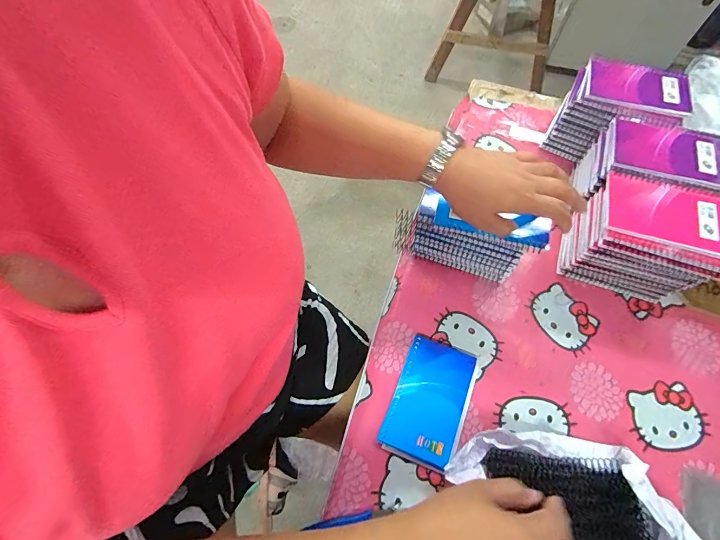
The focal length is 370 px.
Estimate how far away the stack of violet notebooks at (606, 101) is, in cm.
55.0
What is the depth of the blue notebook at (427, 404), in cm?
44.4
